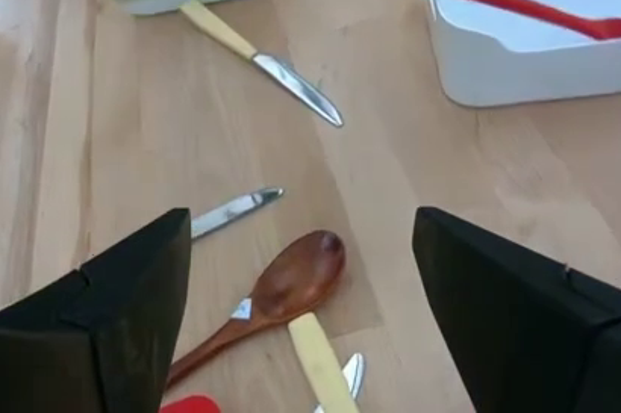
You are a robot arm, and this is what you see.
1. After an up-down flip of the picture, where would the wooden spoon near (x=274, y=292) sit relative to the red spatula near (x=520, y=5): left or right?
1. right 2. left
2
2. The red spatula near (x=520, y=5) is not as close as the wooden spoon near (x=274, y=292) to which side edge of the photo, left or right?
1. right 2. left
2
